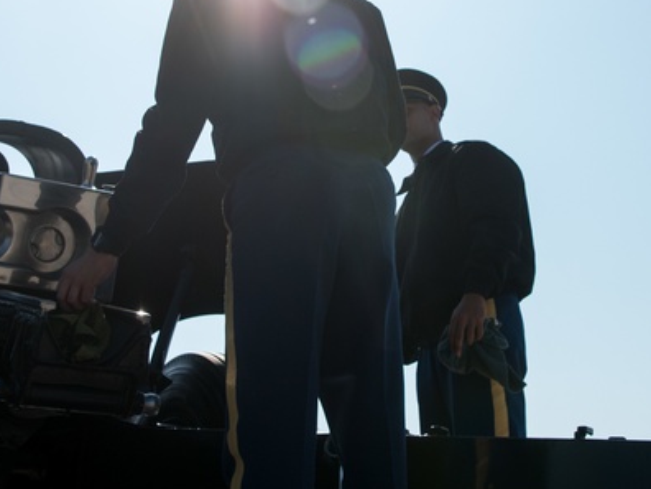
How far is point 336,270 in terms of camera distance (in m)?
2.69

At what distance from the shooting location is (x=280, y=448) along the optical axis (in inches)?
99.3

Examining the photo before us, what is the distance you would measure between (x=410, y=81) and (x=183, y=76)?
1563 mm

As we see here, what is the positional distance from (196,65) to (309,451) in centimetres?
82

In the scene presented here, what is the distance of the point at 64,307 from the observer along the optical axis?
263cm

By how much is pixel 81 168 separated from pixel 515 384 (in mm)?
1308

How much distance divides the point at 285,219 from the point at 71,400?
0.57 m

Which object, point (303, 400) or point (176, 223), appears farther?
point (176, 223)

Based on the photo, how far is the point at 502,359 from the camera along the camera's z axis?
3552mm

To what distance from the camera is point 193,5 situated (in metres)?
2.79

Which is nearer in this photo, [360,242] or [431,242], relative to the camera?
[360,242]

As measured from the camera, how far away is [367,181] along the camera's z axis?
8.99 ft

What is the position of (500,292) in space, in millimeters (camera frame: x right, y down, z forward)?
(458, 125, 3593)

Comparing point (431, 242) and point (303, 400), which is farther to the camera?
point (431, 242)

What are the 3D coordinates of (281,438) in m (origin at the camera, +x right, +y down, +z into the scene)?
(-0.08, 0.36, 2.53)

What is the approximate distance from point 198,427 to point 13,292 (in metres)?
0.79

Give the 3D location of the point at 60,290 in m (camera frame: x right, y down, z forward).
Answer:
(-0.51, 0.09, 2.62)

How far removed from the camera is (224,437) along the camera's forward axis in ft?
9.48

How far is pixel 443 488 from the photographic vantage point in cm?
290

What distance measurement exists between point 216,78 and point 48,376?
0.68 m

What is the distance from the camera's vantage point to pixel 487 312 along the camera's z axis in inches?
141
